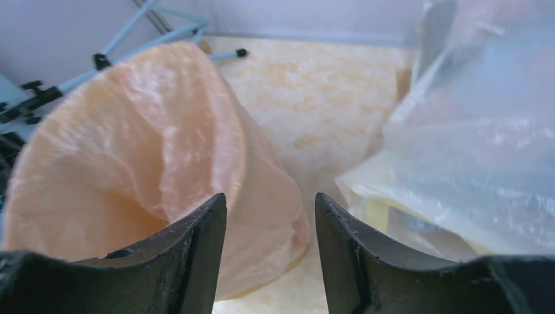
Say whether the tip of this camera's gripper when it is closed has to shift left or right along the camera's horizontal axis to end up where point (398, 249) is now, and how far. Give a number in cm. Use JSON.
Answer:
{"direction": "right", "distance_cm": 3.7}

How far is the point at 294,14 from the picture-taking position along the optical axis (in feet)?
2.120

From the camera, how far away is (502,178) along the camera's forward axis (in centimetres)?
20.2

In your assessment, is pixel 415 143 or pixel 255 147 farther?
pixel 415 143

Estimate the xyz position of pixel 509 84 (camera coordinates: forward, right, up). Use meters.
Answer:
(0.261, 0.217, 0.070)

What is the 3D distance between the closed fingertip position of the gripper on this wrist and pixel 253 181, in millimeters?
65

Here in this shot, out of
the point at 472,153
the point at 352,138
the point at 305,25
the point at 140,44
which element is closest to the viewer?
the point at 472,153

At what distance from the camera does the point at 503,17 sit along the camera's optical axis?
300 mm

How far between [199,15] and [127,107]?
555mm

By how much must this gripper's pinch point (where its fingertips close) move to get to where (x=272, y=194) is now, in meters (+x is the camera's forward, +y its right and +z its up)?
(0.089, 0.000, -0.010)

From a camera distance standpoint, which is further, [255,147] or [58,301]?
[255,147]

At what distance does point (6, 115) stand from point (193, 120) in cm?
49.1

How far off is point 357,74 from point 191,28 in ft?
1.431

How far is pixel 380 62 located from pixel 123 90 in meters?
0.478

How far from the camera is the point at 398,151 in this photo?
0.269 meters

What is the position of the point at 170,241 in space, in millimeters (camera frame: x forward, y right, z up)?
(83, -32, -24)

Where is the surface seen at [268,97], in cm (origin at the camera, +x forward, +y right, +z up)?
(63.0, -2.0, 13.6)

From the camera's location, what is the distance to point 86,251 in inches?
11.95

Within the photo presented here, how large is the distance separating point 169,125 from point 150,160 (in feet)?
0.234

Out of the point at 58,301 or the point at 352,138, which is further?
the point at 352,138

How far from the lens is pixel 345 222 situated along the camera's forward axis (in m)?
0.100

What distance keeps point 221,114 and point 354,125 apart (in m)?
0.354

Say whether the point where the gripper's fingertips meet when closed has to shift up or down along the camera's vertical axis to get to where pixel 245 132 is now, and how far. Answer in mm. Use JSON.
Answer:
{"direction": "up", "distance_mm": 41}

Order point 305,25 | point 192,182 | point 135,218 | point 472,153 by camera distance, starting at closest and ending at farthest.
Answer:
point 472,153, point 192,182, point 135,218, point 305,25

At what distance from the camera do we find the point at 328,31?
649 mm

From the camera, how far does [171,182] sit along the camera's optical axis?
34.8 centimetres

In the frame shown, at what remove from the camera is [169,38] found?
0.729m
